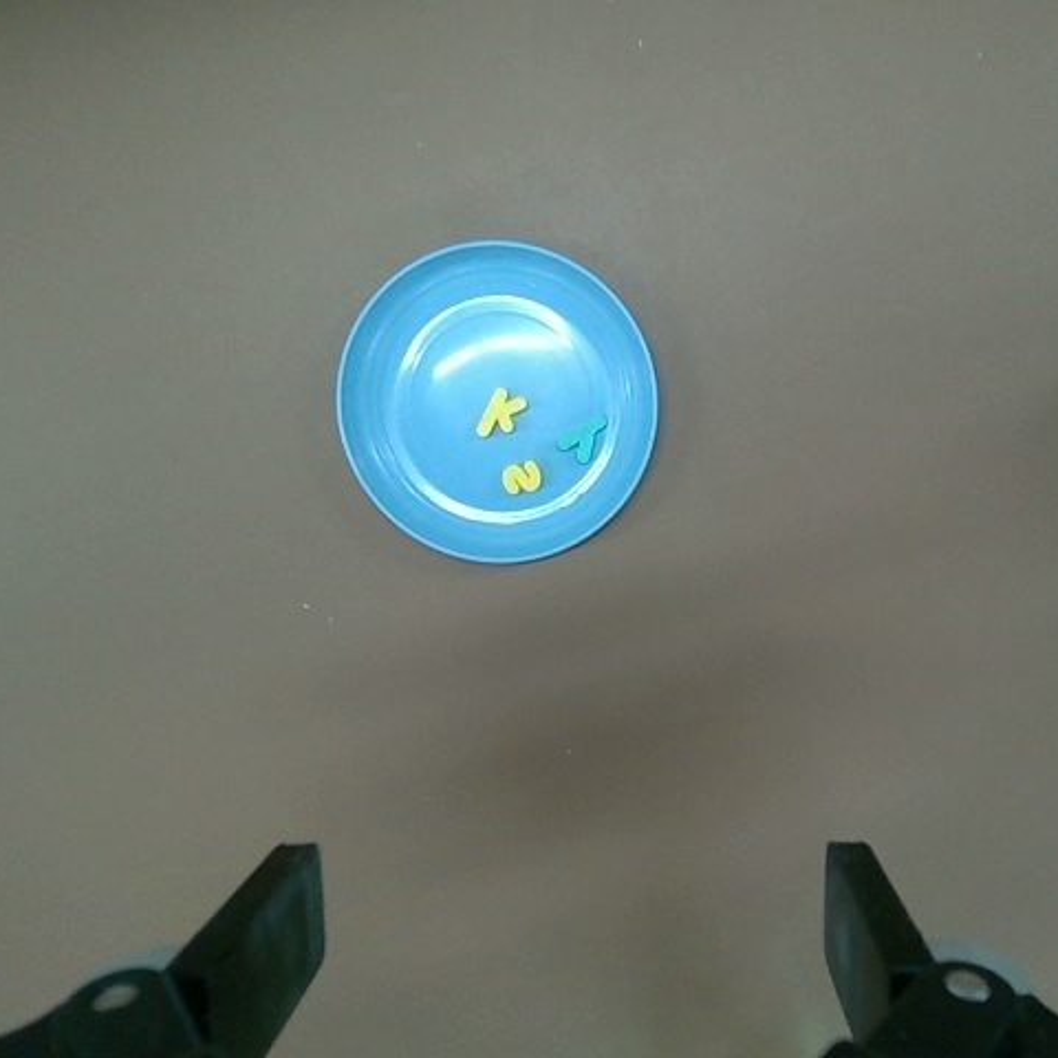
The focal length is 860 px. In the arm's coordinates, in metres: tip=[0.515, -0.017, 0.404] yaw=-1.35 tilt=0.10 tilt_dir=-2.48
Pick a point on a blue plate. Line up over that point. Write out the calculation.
Blue plate: pixel (499, 386)
Where the gripper would land: (587, 528)
Gap right in the image: about -0.054 m
Gap up in the image: about 0.090 m
Image right, in the arm's axes = (cos(yaw), sin(yaw)) = (cos(-1.35), sin(-1.35)) = (0.219, -0.976)
Image up, in the arm's axes = (-sin(yaw), cos(yaw)) = (0.976, 0.219)
Move = gap right * image right + gap up * image up = -0.054 * (0.219, -0.976) + 0.090 * (0.976, 0.219) = (0.076, 0.072) m
Goal = tip + move = (0.515, -0.017) + (0.076, 0.072) = (0.591, 0.055) m
Distance to move = sqrt(0.076^2 + 0.072^2) = 0.105 m
Lined up before moving (within 0.02 m)? 0.105 >= 0.02, so no
